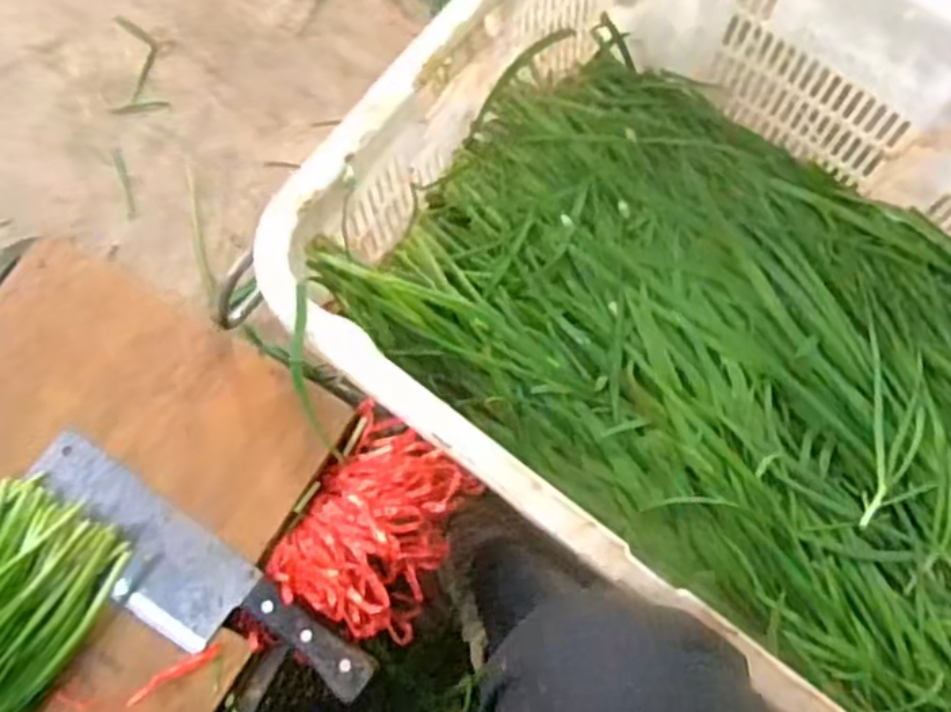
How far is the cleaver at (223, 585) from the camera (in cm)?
55.2
